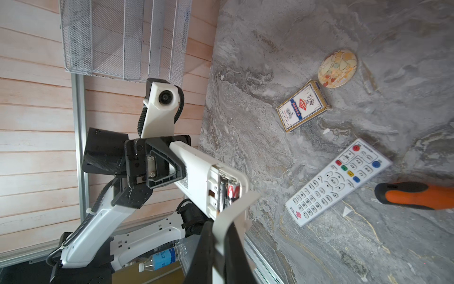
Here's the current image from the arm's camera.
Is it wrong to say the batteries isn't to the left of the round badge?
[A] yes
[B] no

[A] yes

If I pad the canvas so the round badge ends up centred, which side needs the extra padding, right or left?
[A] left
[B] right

[B] right

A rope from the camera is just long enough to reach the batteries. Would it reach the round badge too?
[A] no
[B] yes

[A] no

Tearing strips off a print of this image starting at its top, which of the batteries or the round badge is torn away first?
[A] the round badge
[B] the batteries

[A] the round badge

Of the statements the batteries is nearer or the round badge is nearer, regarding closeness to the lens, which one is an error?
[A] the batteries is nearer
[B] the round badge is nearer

[B] the round badge is nearer

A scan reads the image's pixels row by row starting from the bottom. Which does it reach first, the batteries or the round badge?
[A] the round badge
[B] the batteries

[B] the batteries

